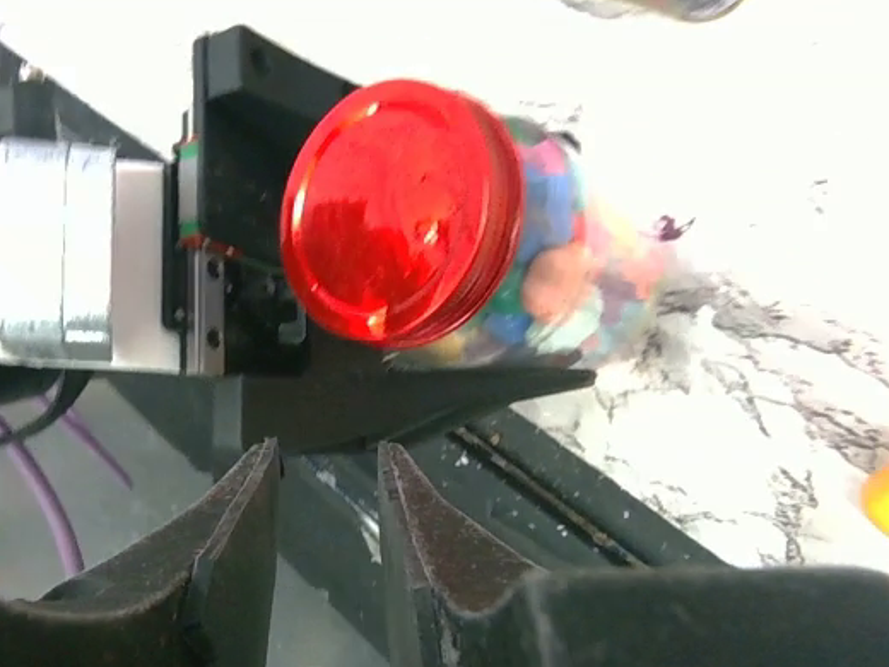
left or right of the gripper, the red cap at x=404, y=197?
right
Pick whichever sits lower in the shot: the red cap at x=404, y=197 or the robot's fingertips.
the robot's fingertips
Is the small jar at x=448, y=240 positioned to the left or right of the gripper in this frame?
right
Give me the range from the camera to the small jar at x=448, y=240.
about 5.8in
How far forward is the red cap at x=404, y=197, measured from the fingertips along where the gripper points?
about 2.0in
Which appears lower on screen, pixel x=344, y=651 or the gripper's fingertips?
pixel x=344, y=651
